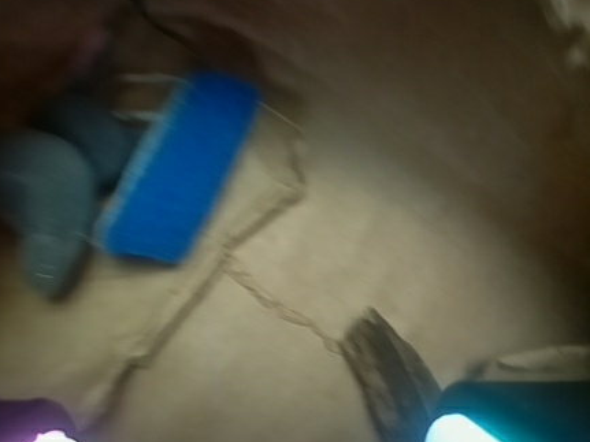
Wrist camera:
Need the blue sponge's length. Answer in centimetres. 6.7 cm
I'm curious how wide the blue sponge is. Answer in centimetres. 3.0 cm
